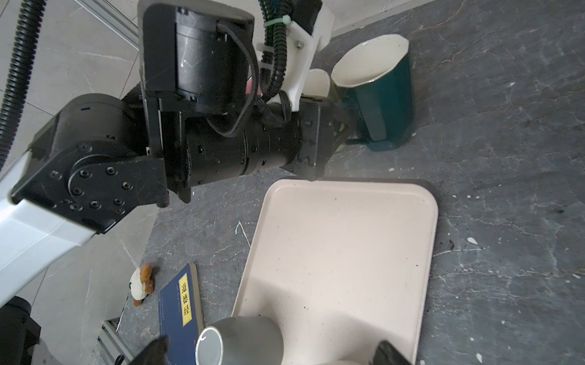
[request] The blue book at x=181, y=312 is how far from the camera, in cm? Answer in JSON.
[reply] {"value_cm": 49.1}
